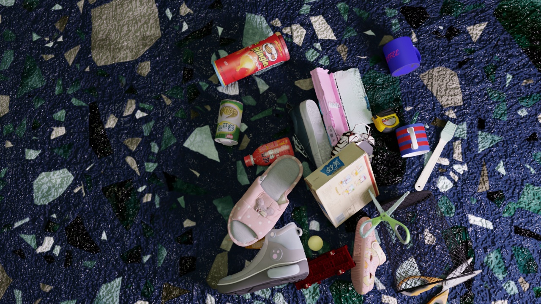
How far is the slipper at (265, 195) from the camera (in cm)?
100.4
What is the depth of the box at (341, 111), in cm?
110.8
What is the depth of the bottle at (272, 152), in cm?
108.9
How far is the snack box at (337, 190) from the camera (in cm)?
98.6
